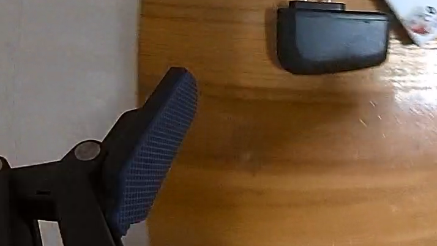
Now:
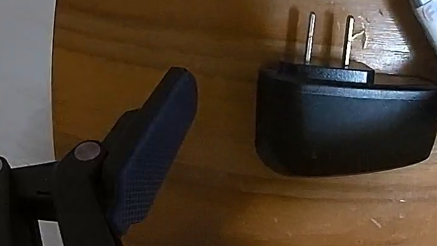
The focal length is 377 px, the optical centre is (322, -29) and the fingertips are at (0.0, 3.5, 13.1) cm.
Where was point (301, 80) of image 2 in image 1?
[298, 9]
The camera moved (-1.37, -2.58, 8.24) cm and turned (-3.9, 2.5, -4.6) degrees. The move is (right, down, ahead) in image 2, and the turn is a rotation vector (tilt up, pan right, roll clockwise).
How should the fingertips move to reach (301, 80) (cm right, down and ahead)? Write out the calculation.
In image 1: (298, 9)
Lens distortion: small
Without the rotation = (298, 9) rotated by (3.9, -2.5, 4.6) degrees = (280, -19)
Disparity in y = -19 − 80 = -99 px
Pixels from centre = -19 − (-29) = 10 px
Depth = (focal length × move down − pixels from centre × move ahead) ÷ disparity = (377 × (-2.58) − 10 × 8.24) ÷ (-99) = (-972.66 − 82.4) ÷ (-99) = -1055.06 ÷ (-99) = 10.7 cm
Right of the camera = (x − centre x) × depth ÷ focal length = (301 − 322) × 10.7 ÷ 377 = -0.6 cm
Down from the camera = (y − centre y) × depth ÷ focal length = (80 − (-29)) × 10.7 ÷ 377 = 3.1 cm
From the fingertips = (right, down, depth) − fingertips = (-0.6, 3.1, 10.7) − (0.0, 3.5, 13.1) = (-0.6, -0.4, -2.4) cm
Would closing now pinch that exact spot? yes
